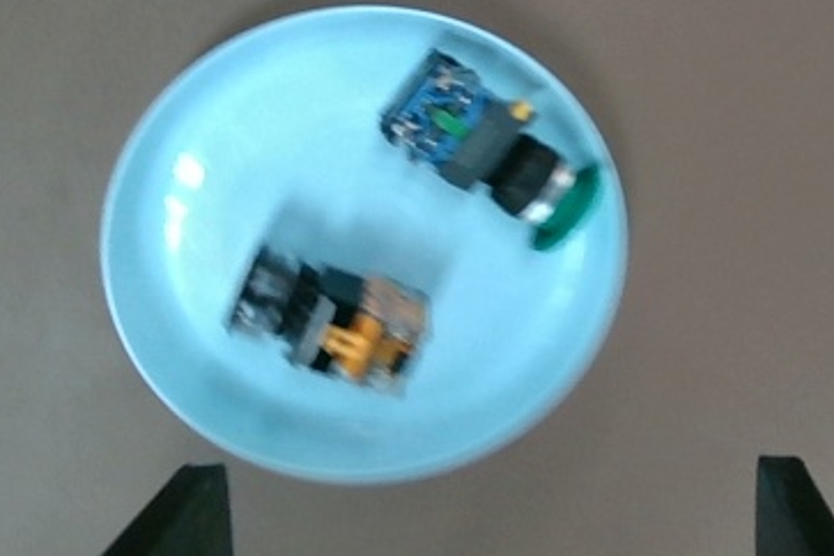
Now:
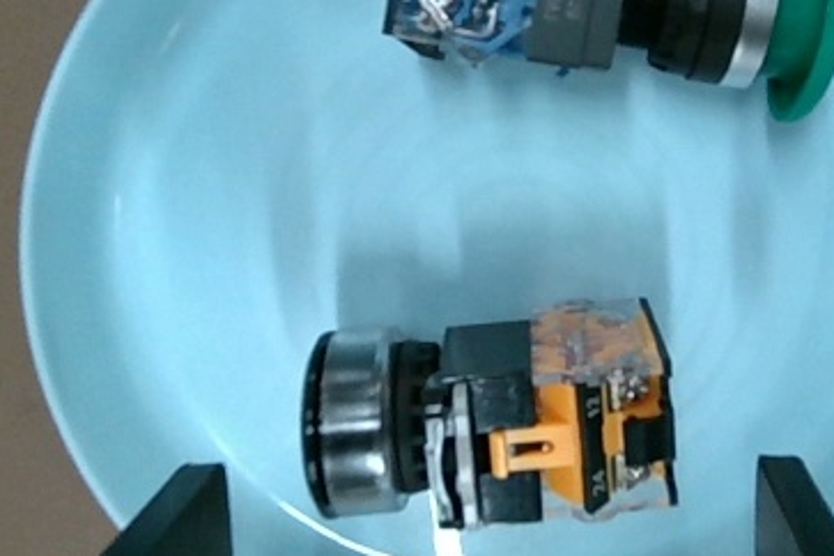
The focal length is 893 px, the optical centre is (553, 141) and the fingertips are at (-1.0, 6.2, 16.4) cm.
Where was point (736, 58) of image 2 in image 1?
[527, 209]
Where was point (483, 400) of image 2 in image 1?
[330, 309]
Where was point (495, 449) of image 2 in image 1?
[327, 335]
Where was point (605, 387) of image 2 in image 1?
[391, 329]
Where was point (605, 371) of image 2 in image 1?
[394, 321]
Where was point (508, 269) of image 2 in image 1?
[365, 248]
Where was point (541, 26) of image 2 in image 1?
[453, 164]
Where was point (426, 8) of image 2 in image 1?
[404, 126]
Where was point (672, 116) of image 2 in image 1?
[485, 214]
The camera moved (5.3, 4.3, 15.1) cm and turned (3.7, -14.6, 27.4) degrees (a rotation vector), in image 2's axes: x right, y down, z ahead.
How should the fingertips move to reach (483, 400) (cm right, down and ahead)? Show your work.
In image 1: (330, 309)
Lens distortion: small
With the camera's turn undone = (330, 309) rotated by (-3.7, 14.6, -27.4) degrees = (667, 395)
Parallax in x = 667 − 483 = 184 px
Pixels from centre = 667 − 553 = 114 px
Depth = (focal length × move right − pixels from centre × move ahead) ÷ parallax = (893 × 5.3 − 114 × 15.1) ÷ 184 = (4732.9 − 1721.4) ÷ 184 = 3011.5 ÷ 184 = 16.4 cm
Right of the camera = (x − centre x) × depth ÷ focal length = (483 − 553) × 16.4 ÷ 893 = -1.3 cm
Down from the camera = (y − centre y) × depth ÷ focal length = (400 − 141) × 16.4 ÷ 893 = 4.8 cm
From the fingertips = (right, down, depth) − fingertips = (-1.3, 4.8, 16.4) − (-1.0, 6.2, 16.4) = (-0.3, -1.4, 0.0) cm
If I closed now, would that point be between the fingertips? maybe
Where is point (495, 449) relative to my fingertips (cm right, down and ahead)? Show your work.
In image 1: (327, 335)
Lens distortion: small
With the camera's turn undone = (327, 335) rotated by (-3.7, 14.6, -27.4) degrees = (676, 420)
Parallax in x = 676 − 495 = 181 px
Pixels from centre = 676 − 553 = 123 px
Depth = (focal length × move right − pixels from centre × move ahead) ÷ parallax = (893 × 5.3 − 123 × 15.1) ÷ 181 = (4732.9 − 1857.3) ÷ 181 = 2875.6 ÷ 181 = 15.9 cm
Right of the camera = (x − centre x) × depth ÷ focal length = (495 − 553) × 15.9 ÷ 893 = -1.0 cm
Down from the camera = (y − centre y) × depth ÷ focal length = (449 − 141) × 15.9 ÷ 893 = 5.5 cm
From the fingertips = (right, down, depth) − fingertips = (-1.0, 5.5, 15.9) − (-1.0, 6.2, 16.4) = (0.0, -0.7, -0.5) cm
If I closed now, would that point be between the fingertips? yes
